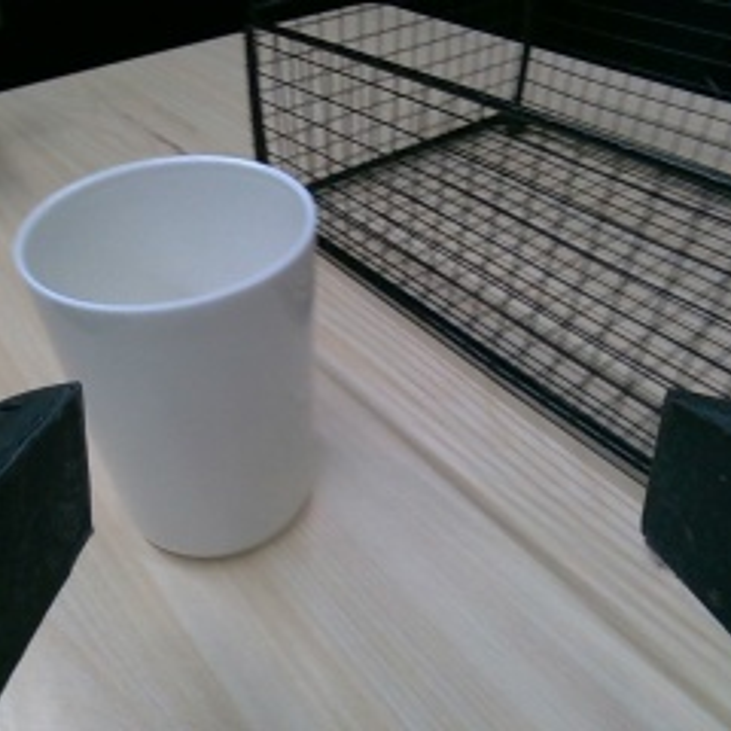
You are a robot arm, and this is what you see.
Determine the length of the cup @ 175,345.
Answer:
11.5cm
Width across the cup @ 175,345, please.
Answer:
6.3cm
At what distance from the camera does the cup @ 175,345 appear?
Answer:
14.3cm
